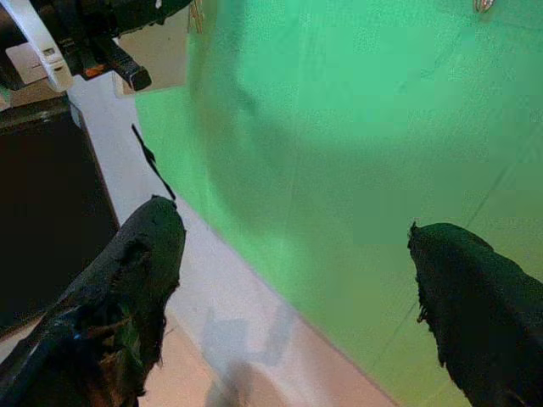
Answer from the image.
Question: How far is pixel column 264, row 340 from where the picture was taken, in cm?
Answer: About 46.1cm.

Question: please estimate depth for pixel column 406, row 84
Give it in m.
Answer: About 0.177m.

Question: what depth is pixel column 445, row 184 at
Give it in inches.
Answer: About 7.3in.

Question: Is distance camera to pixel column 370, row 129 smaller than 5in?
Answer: Nope.

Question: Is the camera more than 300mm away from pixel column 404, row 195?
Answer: Nope.

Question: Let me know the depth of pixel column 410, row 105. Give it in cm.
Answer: About 18.0cm.

